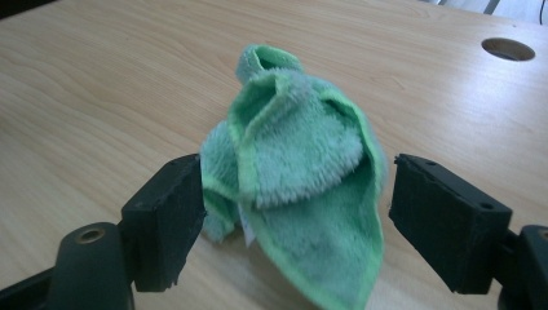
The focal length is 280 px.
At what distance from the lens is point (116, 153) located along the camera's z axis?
20.9cm

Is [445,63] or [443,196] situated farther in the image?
[445,63]

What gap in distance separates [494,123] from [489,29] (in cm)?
17.8

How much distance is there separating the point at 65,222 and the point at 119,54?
7.98 inches

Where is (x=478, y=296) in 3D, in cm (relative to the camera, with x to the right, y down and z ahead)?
(9.8, 6.7, 13.3)

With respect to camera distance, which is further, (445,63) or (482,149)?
(445,63)

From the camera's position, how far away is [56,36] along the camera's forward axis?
330 millimetres

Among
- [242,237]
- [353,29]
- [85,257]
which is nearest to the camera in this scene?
[85,257]

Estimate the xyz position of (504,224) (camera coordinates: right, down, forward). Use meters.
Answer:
(0.053, 0.016, 0.063)

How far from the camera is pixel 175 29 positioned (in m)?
0.339

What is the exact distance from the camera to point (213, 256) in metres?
0.157

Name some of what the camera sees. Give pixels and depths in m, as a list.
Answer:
- cloth (294, 168): 0.104 m

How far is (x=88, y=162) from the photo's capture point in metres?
0.204

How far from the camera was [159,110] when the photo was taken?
240mm

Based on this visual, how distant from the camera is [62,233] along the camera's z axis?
0.168 meters

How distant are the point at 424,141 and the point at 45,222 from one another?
264 mm

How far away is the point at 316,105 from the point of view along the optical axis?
0.390 feet
